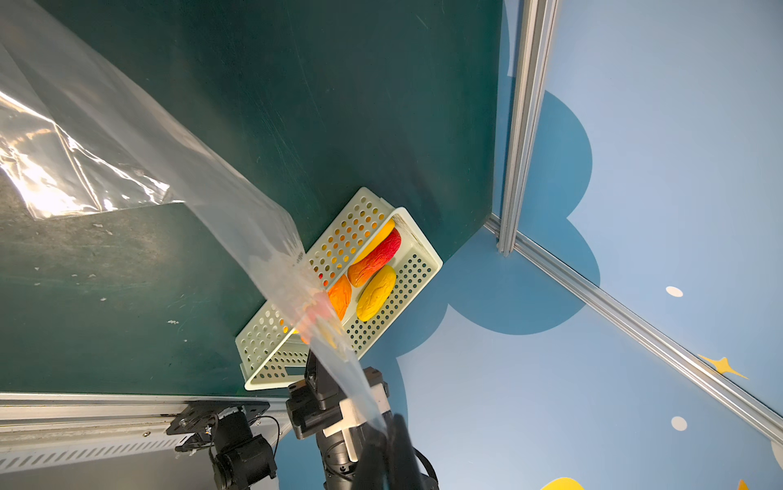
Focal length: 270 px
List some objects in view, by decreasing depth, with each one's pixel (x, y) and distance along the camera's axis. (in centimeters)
- yellow toy vegetable: [371, 300], 55.0 cm
- orange toy vegetable: [359, 272], 46.6 cm
- white perforated plastic basket: [272, 355], 45.7 cm
- orange toy vegetable: [340, 295], 44.4 cm

